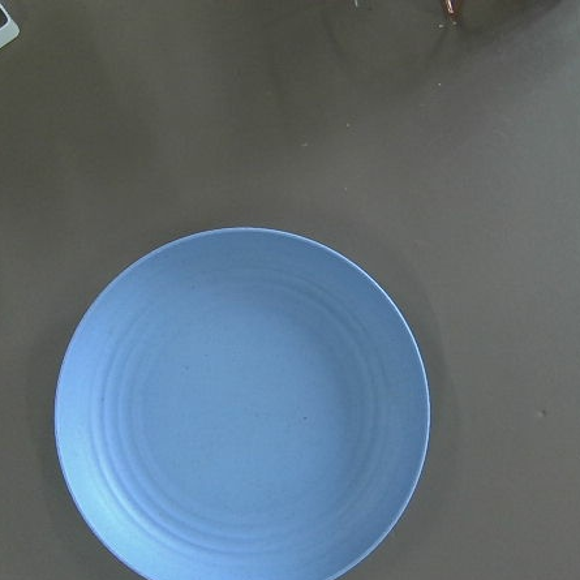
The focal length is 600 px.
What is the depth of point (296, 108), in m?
0.411
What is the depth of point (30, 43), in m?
0.409
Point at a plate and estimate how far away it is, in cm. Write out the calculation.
Position in the image: (243, 398)
Opposite edges: (56, 415), (428, 415)
Size in pixels = 428 − 56 = 372 px
Real size ≈ 22.8 cm
Depth = focal length × real size ÷ size in pixels = 600 × 22.8 ÷ 372 = 36.8 cm
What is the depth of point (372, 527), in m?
0.375
